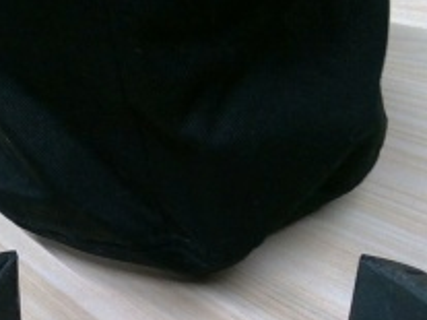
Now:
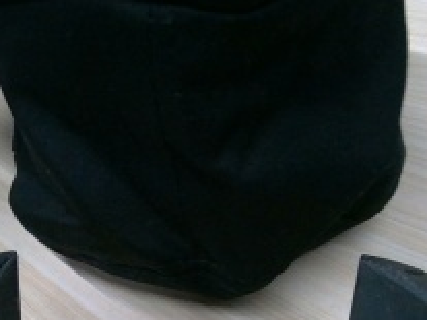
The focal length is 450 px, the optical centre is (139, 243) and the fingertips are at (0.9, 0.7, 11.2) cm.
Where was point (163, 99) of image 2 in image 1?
[124, 60]
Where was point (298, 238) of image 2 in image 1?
[272, 210]
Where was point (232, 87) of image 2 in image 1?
[197, 47]
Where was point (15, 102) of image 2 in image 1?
out of view
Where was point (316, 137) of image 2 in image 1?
[288, 103]
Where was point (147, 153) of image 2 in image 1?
[110, 120]
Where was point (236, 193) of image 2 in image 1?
[205, 162]
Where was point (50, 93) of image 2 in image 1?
[6, 56]
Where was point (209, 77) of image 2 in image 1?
[172, 35]
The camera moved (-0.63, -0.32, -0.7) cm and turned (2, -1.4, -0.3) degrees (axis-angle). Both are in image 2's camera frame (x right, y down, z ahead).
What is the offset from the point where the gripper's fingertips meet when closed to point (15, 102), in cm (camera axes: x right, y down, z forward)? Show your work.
Match in image 1: out of view, so can't triangulate
Depth ~ 14.9 cm
Right of the camera = (x - centre x) * depth / focal length = (15 - 139) * 14.9 / 450 = -4.1 cm
Down from the camera = (y - centre y) * depth / focal length = (102 - 243) * 14.9 / 450 = -4.7 cm
From the fingertips = (right, down, depth) - fingertips = (-4.1, -4.7, 14.9) - (0.9, 0.7, 11.2) = (-5.0, -5.4, 3.7) cm
Would the fingertips close on that exact spot? no
